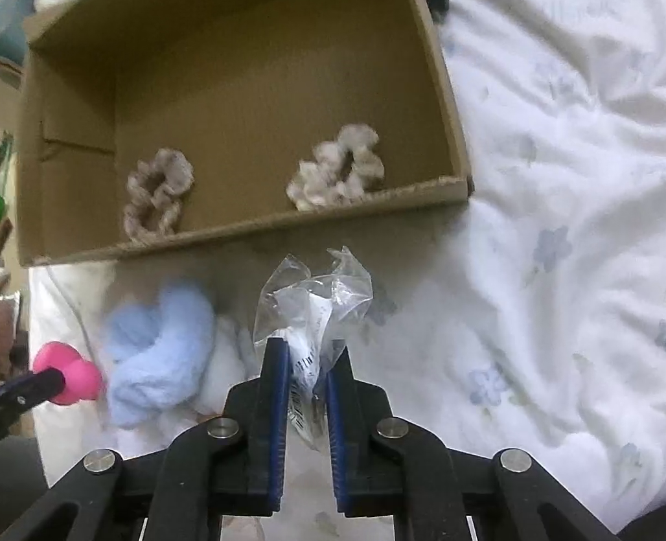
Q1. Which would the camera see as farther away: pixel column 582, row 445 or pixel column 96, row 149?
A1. pixel column 96, row 149

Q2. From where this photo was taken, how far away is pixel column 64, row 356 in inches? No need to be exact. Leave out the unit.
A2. 9

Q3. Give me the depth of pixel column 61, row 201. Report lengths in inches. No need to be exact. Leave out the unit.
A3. 10

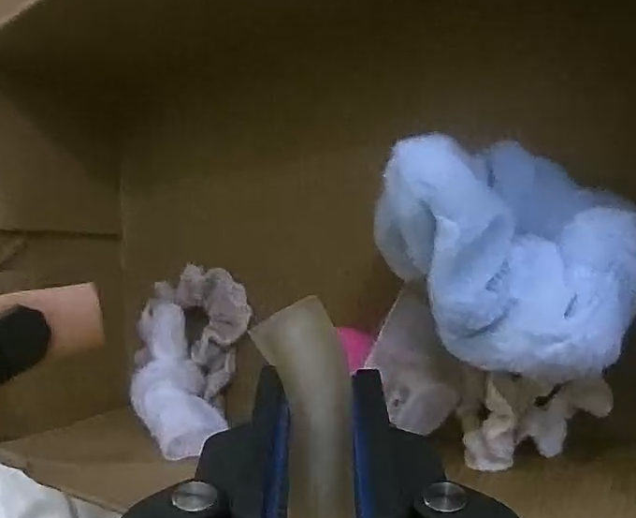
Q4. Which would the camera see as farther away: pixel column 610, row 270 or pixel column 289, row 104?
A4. pixel column 289, row 104

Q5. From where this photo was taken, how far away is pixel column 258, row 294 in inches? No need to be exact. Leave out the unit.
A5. 10

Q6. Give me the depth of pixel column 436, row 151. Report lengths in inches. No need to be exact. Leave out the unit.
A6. 6

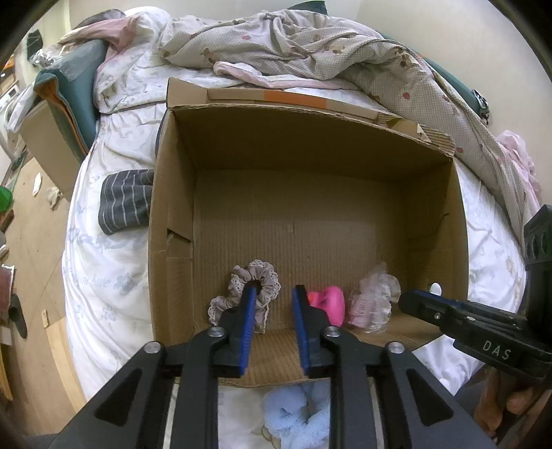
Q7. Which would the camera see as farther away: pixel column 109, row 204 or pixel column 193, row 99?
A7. pixel column 109, row 204

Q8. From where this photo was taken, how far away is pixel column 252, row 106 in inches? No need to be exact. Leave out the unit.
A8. 5

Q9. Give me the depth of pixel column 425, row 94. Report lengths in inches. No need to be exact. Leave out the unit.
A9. 15

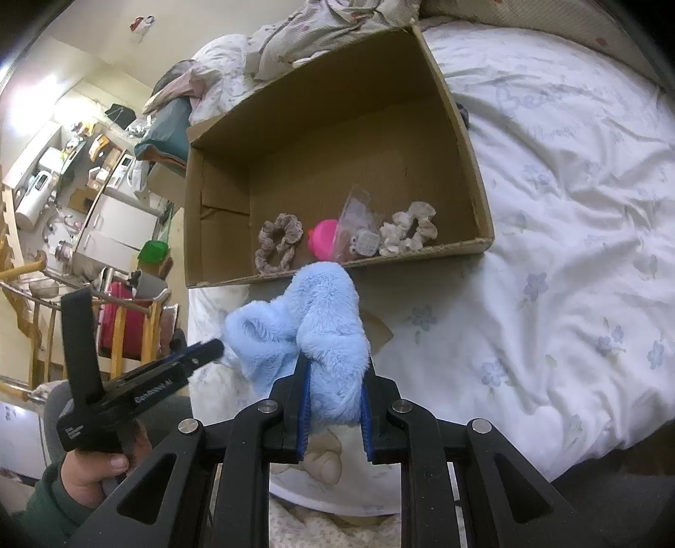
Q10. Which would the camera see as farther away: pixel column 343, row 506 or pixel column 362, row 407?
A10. pixel column 343, row 506

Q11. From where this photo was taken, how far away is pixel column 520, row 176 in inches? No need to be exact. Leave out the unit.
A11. 7

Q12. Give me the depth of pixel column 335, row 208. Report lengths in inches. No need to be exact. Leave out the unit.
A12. 10

